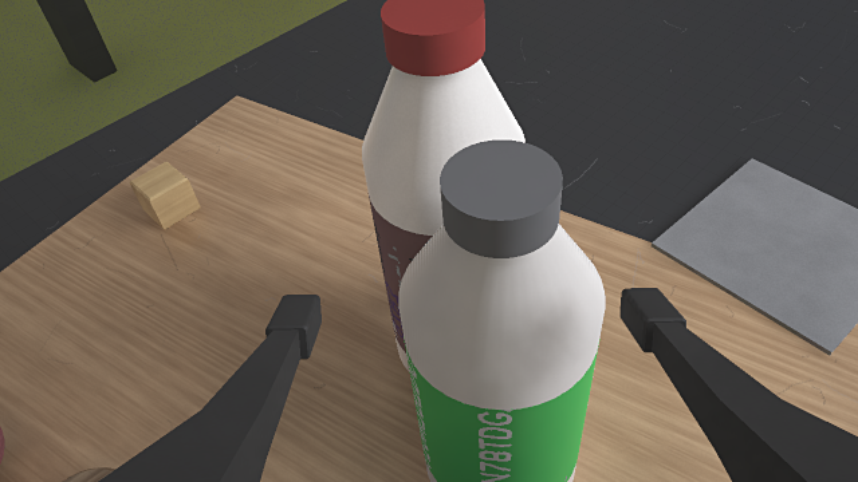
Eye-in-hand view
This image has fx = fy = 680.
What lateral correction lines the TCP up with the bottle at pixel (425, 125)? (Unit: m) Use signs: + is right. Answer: -0.011
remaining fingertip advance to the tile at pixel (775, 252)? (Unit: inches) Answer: 6.2
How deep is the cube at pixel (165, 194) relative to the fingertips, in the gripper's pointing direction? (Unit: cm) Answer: 20.3
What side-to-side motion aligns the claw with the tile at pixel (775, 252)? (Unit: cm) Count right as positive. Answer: 16.0
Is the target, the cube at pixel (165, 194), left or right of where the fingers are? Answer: left
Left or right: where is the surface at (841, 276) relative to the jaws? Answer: right
